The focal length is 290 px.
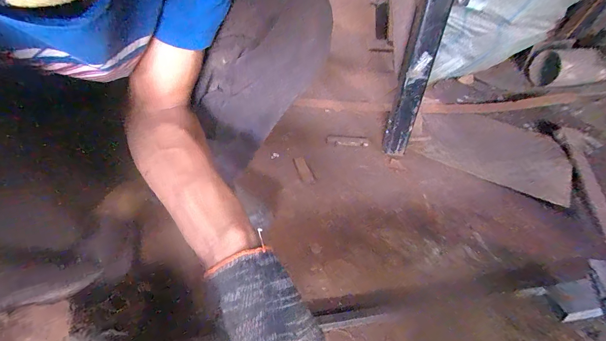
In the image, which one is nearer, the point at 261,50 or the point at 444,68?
the point at 261,50

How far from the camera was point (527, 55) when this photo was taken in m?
0.997

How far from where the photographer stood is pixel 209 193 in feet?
0.884

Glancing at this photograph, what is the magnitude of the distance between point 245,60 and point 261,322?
0.256 meters

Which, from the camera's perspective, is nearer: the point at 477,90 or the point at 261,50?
the point at 261,50

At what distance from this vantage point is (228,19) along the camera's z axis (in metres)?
0.310

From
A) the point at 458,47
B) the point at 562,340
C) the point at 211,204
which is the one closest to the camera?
the point at 211,204

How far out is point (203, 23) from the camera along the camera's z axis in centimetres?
28.7

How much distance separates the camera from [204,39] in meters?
0.298

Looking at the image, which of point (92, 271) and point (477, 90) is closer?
point (92, 271)

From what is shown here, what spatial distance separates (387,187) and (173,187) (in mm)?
518

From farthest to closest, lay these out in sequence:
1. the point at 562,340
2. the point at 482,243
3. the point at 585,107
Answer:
the point at 585,107 > the point at 482,243 > the point at 562,340

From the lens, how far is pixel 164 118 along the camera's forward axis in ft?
1.080

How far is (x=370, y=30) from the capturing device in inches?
44.27

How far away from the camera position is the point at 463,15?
82.8 centimetres

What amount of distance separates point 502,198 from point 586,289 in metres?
0.224

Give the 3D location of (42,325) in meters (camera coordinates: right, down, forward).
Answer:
(-0.408, 0.243, 0.462)

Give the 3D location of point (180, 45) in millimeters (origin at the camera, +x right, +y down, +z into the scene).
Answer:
(-120, -123, 289)

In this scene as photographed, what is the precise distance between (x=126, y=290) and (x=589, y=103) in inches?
53.85

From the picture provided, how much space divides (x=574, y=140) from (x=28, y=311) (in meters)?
1.205

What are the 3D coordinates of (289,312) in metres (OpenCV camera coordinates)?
(-0.010, 0.100, 0.207)

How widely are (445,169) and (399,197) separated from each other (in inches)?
6.09

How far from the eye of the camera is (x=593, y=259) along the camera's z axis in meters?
0.499
